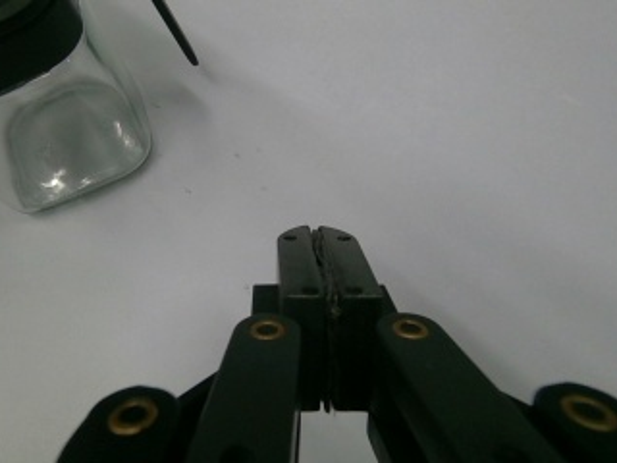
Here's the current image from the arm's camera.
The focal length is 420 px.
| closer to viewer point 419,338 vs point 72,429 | point 419,338 |
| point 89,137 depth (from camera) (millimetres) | 197 |
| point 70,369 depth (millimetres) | 154 |
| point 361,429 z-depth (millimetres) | 143 |
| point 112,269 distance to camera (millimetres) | 170 |
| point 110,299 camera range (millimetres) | 164 |
